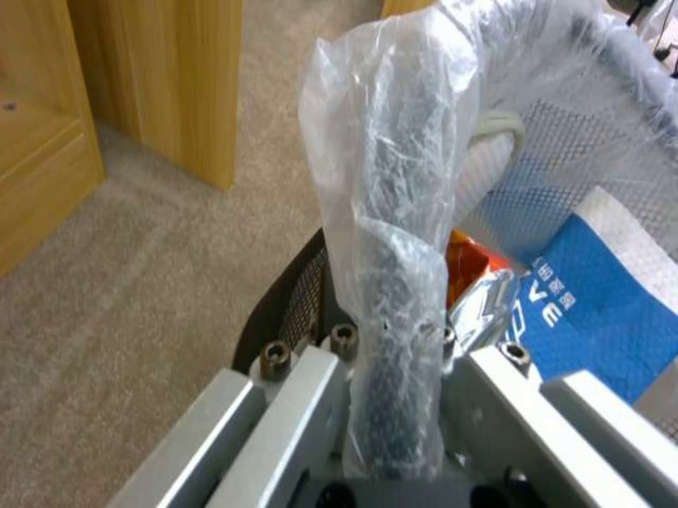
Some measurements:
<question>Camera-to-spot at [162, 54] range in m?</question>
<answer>around 0.492 m</answer>
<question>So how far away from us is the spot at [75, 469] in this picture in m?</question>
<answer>around 0.345 m</answer>
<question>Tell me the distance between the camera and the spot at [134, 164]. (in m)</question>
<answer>around 0.571 m</answer>
